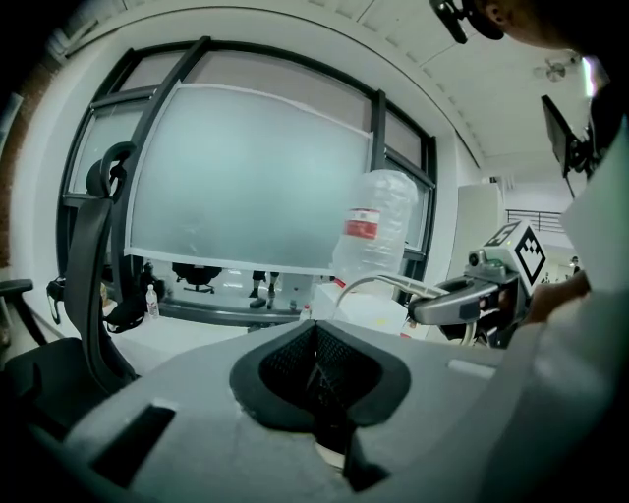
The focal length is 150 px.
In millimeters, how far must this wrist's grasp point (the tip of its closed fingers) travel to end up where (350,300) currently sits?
427

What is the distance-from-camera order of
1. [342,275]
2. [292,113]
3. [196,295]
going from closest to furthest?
[342,275] < [292,113] < [196,295]

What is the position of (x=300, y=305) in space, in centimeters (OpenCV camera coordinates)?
(-11.8, 47.4, 118.6)

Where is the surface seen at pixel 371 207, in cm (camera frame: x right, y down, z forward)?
(19.8, -13.9, 48.1)

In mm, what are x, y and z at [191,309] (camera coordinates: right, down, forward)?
(-819, 412, 778)

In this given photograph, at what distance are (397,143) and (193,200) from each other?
1779mm

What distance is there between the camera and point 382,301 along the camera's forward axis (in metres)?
0.511

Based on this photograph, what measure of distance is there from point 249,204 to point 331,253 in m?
0.641

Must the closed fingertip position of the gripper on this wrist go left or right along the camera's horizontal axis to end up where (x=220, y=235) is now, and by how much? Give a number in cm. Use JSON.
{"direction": "left", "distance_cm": 56.7}

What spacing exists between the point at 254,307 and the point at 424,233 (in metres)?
1.788

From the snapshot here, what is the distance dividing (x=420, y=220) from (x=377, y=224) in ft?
4.258

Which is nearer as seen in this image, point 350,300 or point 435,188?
point 350,300

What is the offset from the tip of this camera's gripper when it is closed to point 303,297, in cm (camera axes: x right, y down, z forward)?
(-10.0, 35.1, 107.7)

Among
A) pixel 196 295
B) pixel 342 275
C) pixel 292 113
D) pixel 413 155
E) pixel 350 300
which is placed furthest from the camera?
pixel 413 155

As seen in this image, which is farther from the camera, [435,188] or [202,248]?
[435,188]

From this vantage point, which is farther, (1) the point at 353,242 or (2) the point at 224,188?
(2) the point at 224,188

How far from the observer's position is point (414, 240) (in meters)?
1.371

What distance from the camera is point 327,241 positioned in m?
1.036

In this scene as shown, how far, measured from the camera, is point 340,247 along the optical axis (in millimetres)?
582

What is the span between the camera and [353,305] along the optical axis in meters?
0.472

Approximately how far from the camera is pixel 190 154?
2.136 feet

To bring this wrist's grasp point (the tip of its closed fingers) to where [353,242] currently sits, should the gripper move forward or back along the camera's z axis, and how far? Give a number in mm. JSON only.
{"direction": "forward", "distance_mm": 417}

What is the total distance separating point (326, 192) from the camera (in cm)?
98.1

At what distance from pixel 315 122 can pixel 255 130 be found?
433 mm

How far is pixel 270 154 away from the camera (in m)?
0.821

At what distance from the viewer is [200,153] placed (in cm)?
67.5

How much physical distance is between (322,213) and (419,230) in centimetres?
112.6
